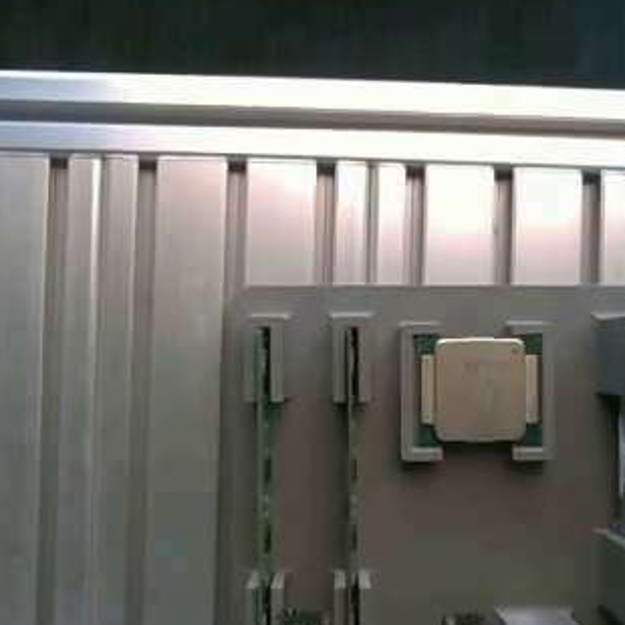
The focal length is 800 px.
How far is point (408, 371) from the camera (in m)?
0.336
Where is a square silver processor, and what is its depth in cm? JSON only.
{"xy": [476, 396], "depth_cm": 33.2}
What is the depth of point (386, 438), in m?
0.344
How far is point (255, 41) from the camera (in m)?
1.202
